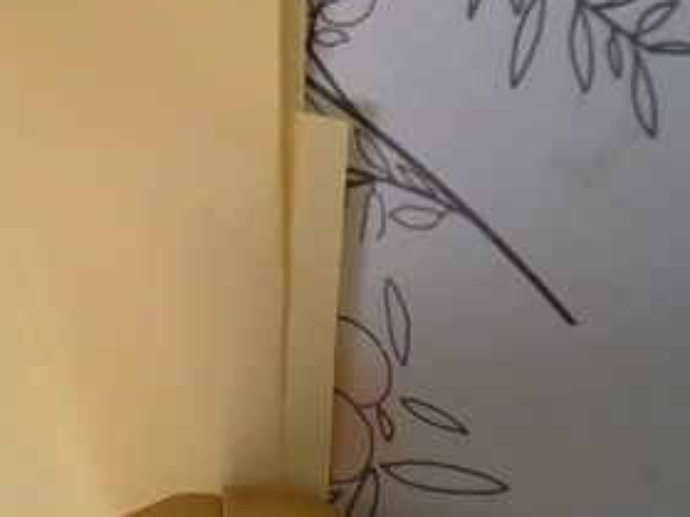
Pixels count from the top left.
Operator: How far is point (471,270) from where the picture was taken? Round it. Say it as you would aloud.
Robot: eight centimetres
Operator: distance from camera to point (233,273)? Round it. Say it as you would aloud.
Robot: nine centimetres
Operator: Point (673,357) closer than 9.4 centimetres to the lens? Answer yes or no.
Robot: yes
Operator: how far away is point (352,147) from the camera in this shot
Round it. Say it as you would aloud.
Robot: eight centimetres
